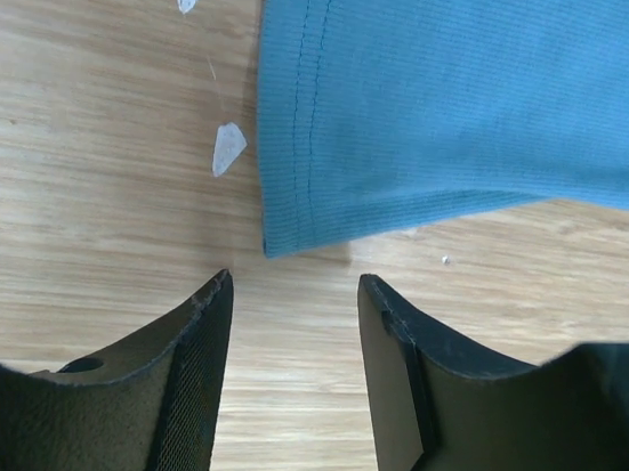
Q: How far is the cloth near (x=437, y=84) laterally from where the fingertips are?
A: right: 4.3 cm
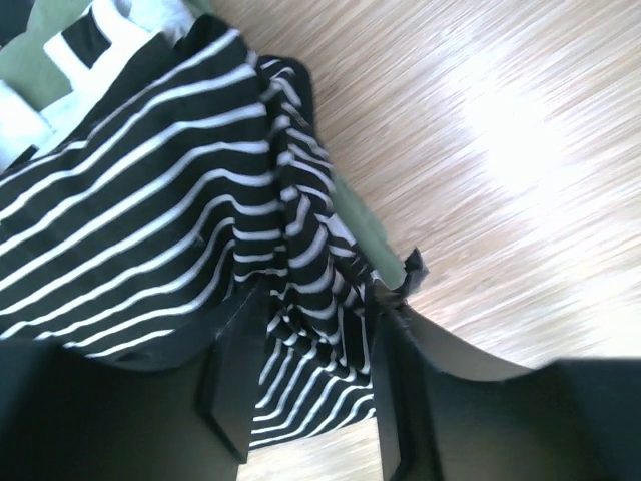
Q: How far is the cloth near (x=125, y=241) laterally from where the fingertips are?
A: left: 6.7 cm
